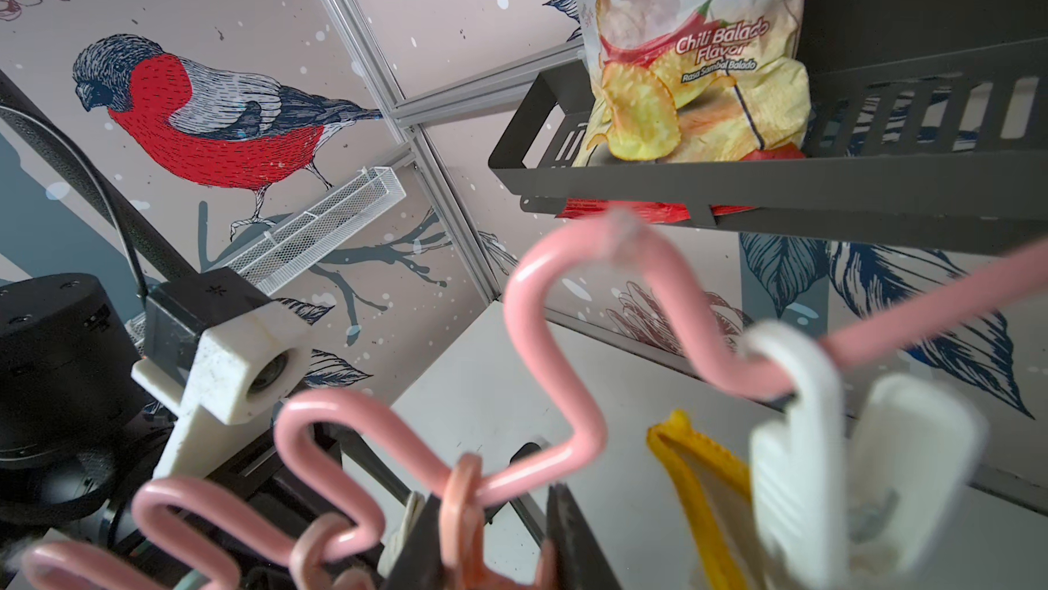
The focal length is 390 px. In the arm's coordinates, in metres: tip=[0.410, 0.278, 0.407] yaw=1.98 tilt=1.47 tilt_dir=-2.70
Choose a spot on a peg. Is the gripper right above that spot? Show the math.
Peg: pixel (467, 512)
Going straight down, the gripper lands at: (499, 500)
Gap right in the image ≈ 0.000 m
Gap up in the image ≈ -0.011 m
Image right, in the arm's axes = (cos(yaw), sin(yaw)) = (cos(1.98), sin(1.98)) = (-0.398, 0.917)
Image up, in the arm's axes = (-sin(yaw), cos(yaw)) = (-0.917, -0.398)
Move = gap right · image right + gap up · image up = 0.000 · (-0.398, 0.917) + (-0.011) · (-0.917, -0.398) = (0.010, 0.004) m
Target = tip + move = (0.410, 0.278) + (0.010, 0.004) = (0.420, 0.282) m
Distance to move = √(0.010² + 0.004²) = 0.011 m
Lined up (within 0.02 m)? 0.011 < 0.02, so yes
